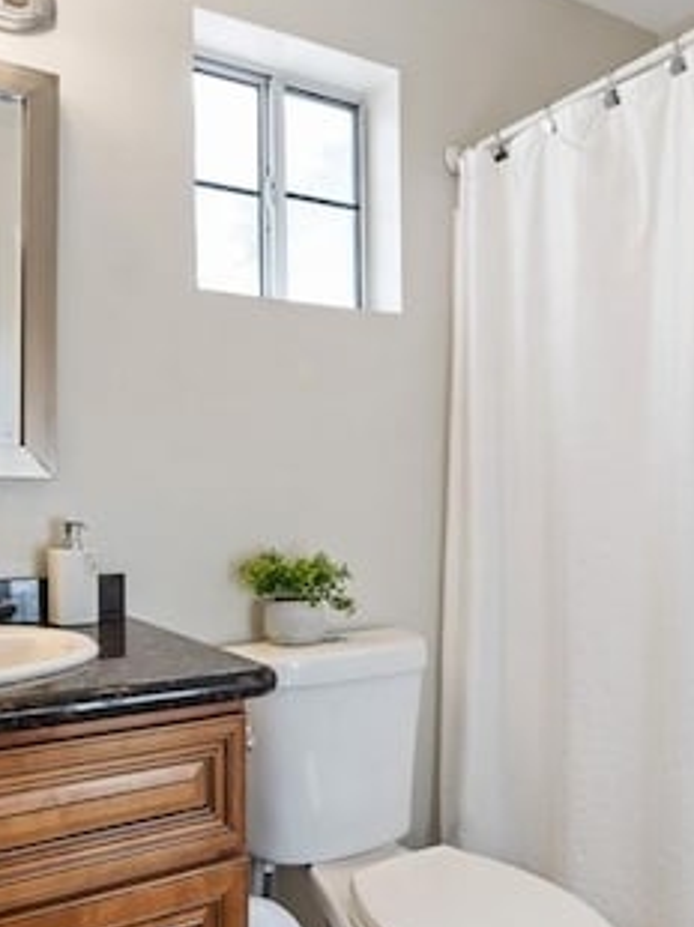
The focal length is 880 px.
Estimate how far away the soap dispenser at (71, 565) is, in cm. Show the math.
Edges: (71, 517), (71, 627)
True span ≈ 18.9 cm
Span in the image = 627 - 517 = 110 px
Depth = focal length × true span / span in the image = 880 × 18.9 / 110 = 151.2 cm
